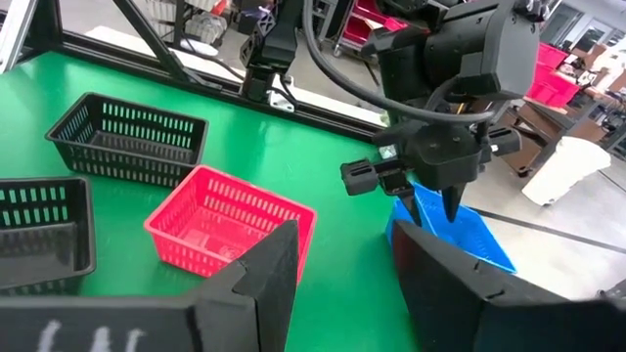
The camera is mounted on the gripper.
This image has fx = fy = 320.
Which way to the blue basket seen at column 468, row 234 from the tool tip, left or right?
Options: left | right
right
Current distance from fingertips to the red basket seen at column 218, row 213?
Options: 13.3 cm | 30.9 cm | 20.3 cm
30.9 cm
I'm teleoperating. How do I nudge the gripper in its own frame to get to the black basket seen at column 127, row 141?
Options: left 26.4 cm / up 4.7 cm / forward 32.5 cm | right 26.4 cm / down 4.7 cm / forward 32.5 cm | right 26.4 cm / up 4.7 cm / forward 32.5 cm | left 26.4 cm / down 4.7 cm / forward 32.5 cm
left 26.4 cm / down 4.7 cm / forward 32.5 cm
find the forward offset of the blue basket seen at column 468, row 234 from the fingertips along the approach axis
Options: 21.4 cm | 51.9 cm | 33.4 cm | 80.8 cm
33.4 cm
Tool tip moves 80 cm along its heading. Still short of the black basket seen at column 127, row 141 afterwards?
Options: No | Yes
No
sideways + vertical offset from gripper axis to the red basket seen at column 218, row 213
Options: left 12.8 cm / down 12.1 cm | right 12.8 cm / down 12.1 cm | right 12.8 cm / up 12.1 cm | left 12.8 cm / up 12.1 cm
left 12.8 cm / down 12.1 cm
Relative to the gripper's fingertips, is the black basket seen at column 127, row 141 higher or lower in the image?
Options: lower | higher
higher
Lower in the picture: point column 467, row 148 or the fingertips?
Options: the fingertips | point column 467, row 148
the fingertips
